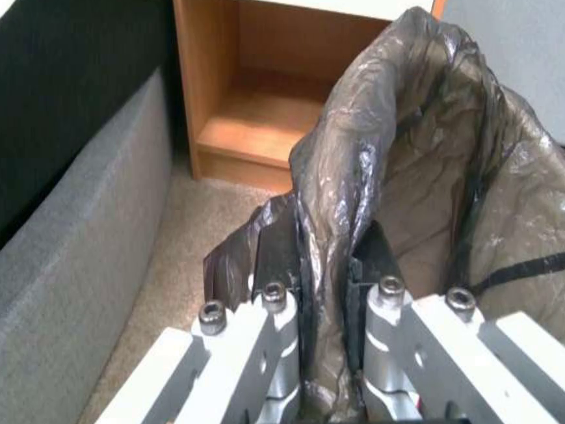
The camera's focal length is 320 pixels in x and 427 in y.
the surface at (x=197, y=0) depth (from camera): 49.4 centimetres
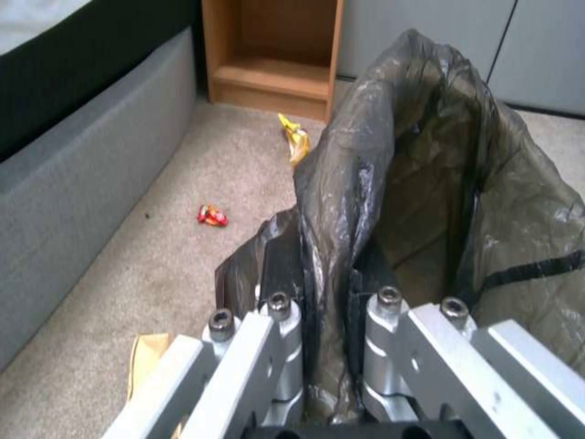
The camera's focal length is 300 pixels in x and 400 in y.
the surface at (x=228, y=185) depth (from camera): 68.0 centimetres
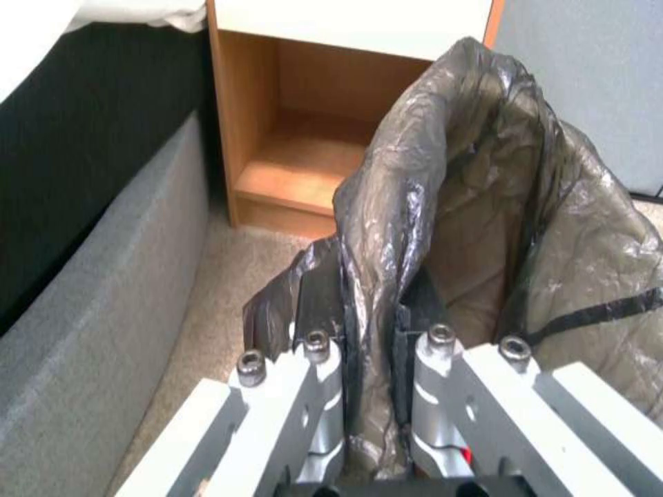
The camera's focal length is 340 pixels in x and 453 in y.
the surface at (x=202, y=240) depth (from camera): 52.4 centimetres
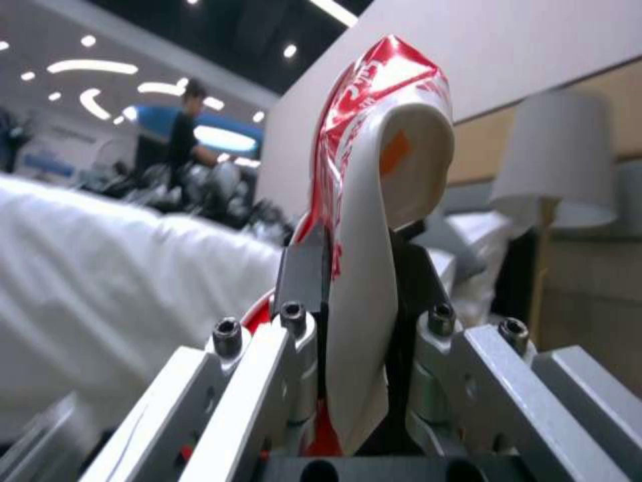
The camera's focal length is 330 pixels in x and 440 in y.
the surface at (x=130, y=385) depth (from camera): 51.9 centimetres
